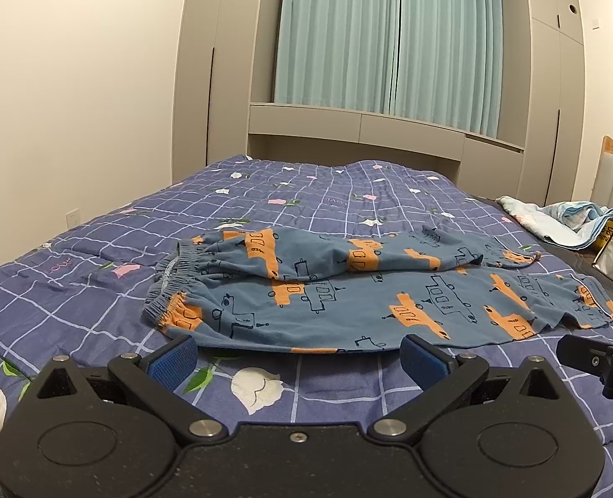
What's farther from the viewpoint: the spot at (192, 226) or the spot at (324, 39)?
Answer: the spot at (324, 39)
I want to know how far the spot at (367, 92) is from the camera.
Answer: 7.0 ft
what is distance of the spot at (203, 177) to the camera
Answer: 3.3 ft
